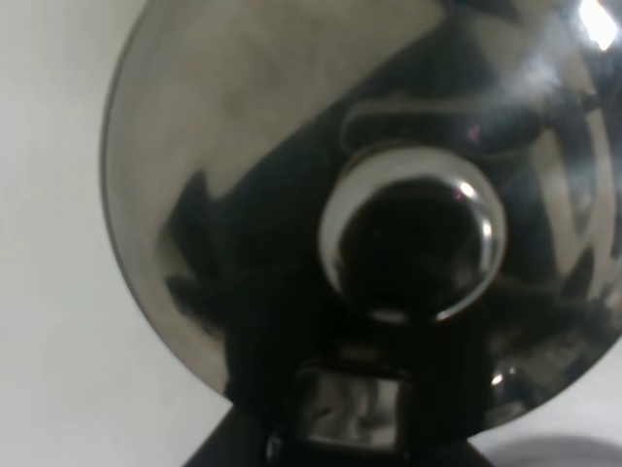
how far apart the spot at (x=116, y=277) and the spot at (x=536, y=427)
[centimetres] Best guess: 16.3 cm.
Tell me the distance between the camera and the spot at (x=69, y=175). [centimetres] 22.1 cm, roughly.
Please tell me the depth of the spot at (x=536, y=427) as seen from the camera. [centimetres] Looks like 20.9 cm.
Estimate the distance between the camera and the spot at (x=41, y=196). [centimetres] Around 22.5 cm.
